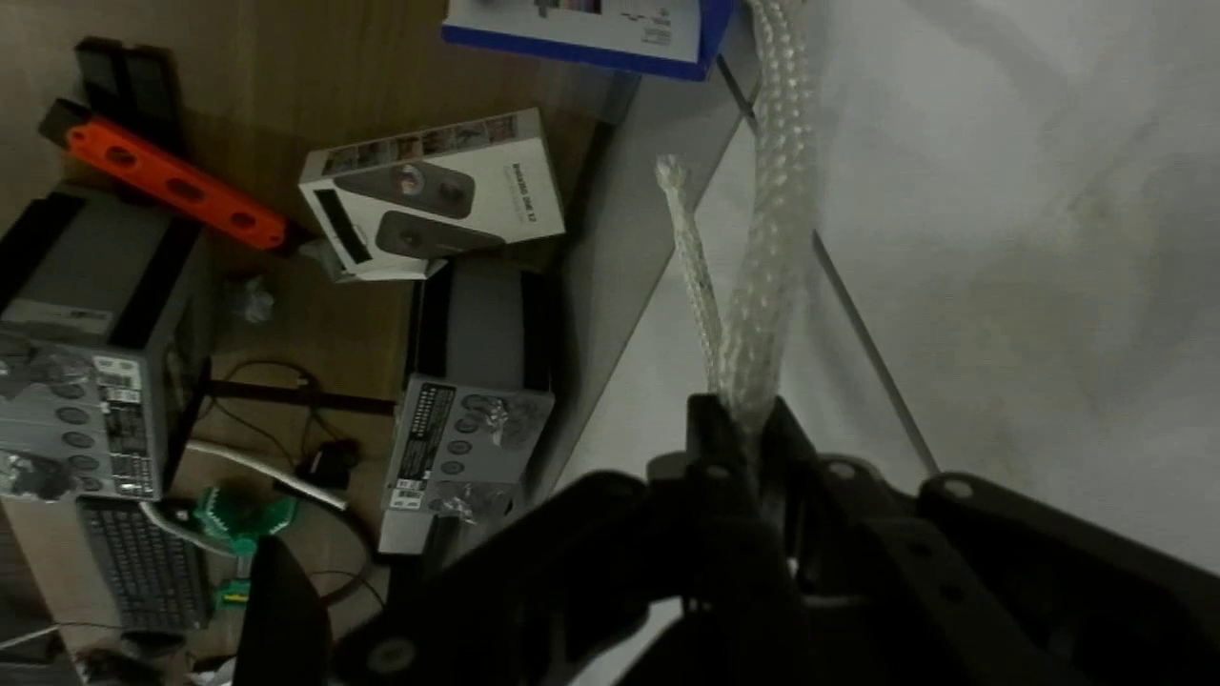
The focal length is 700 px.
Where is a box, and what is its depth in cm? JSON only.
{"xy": [425, 196], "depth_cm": 66.9}
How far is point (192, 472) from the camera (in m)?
1.010
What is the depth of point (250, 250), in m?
0.756
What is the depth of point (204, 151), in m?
0.675
